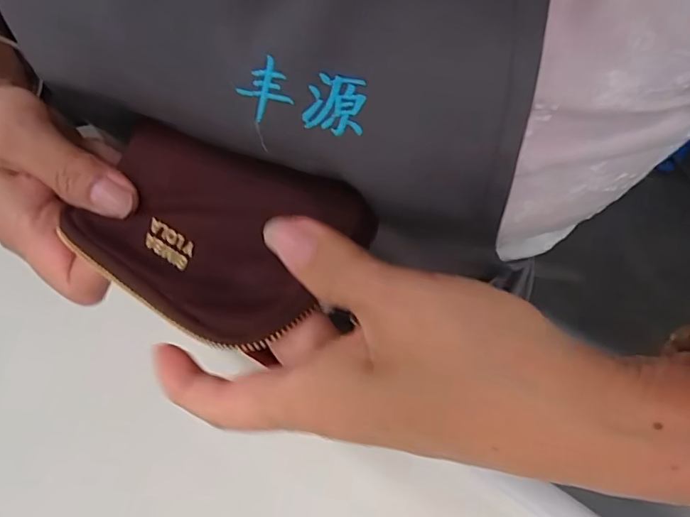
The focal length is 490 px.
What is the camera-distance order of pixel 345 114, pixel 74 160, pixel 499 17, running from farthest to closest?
pixel 74 160 → pixel 345 114 → pixel 499 17

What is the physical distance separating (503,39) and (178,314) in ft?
0.435

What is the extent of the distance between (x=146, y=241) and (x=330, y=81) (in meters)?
0.099

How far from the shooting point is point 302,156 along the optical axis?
5.97 inches

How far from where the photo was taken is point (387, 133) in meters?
0.140

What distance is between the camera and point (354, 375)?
0.140m

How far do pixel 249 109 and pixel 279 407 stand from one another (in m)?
0.090

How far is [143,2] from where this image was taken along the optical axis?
0.150 m

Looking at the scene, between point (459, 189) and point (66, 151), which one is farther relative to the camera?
point (66, 151)

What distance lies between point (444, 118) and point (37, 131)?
0.532 ft

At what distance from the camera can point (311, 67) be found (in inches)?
5.28

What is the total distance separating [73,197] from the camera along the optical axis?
19.8cm

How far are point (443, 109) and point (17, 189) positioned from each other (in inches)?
6.83

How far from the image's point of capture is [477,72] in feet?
0.409

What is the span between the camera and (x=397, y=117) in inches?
5.38

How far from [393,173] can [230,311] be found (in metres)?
0.073

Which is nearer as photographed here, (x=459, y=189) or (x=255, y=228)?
(x=459, y=189)

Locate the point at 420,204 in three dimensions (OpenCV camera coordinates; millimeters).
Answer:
(25, -17, 159)

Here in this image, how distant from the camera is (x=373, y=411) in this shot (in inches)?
5.34

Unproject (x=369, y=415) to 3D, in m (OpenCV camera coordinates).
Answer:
(0.007, 0.044, 0.136)

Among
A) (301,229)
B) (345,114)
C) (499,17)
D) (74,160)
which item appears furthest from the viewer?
(74,160)

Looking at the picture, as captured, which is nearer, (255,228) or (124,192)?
(255,228)

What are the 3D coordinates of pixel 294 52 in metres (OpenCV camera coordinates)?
(-0.014, -0.057, 0.134)
